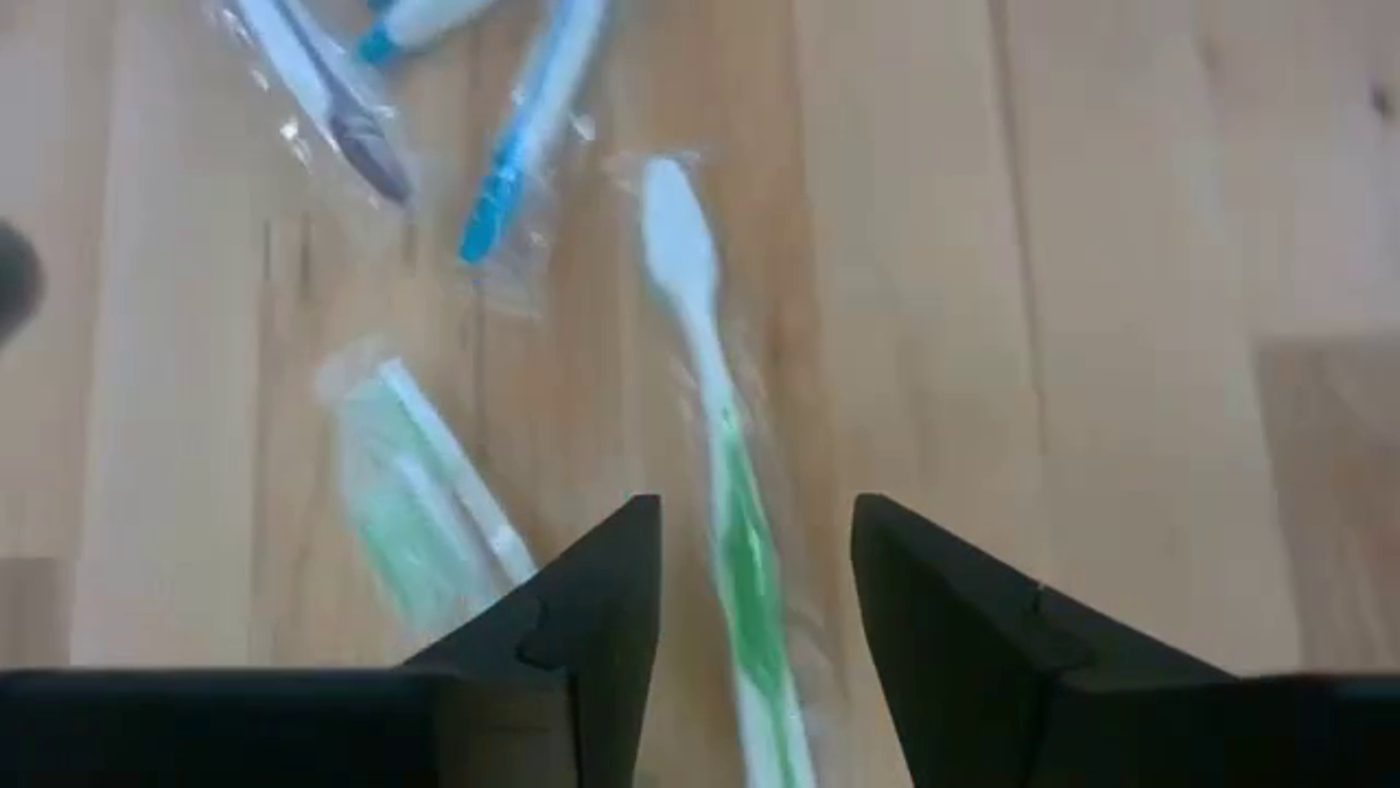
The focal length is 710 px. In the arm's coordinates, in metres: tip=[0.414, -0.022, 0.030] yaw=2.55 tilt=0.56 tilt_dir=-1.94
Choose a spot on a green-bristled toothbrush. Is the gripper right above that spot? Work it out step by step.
Green-bristled toothbrush: at (683, 259)
Going straight down, the gripper lands at: (781, 528)
Error right in the picture ≈ -0.020 m
Error up in the picture ≈ 0.060 m
Picture right, in the arm's axes = (cos(yaw), sin(yaw)) = (cos(2.55), sin(2.55)) = (-0.830, 0.558)
Picture up, in the arm's axes = (-sin(yaw), cos(yaw)) = (-0.558, -0.830)
Move = error right * picture right + error up * picture up = -0.020 * (-0.830, 0.558) + 0.060 * (-0.558, -0.830) = (-0.017, -0.061) m
Target = tip + move = (0.414, -0.022) + (-0.017, -0.061) = (0.397, -0.083) m
Distance to move = sqrt((-0.017)^2 + (-0.061)^2) = 0.063 m
Lined up (within 0.02 m)? 0.063 >= 0.02, so no
